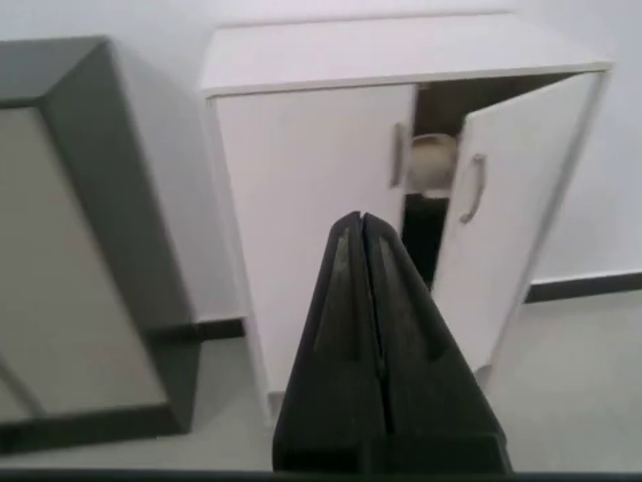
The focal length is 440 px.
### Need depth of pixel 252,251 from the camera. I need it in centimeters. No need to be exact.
62

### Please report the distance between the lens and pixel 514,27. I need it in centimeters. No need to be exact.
66

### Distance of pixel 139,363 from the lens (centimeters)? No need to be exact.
75

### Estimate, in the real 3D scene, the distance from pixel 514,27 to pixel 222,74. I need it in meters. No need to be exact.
0.45

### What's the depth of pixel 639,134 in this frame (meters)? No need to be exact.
0.91

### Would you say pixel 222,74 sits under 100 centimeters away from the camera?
Yep.

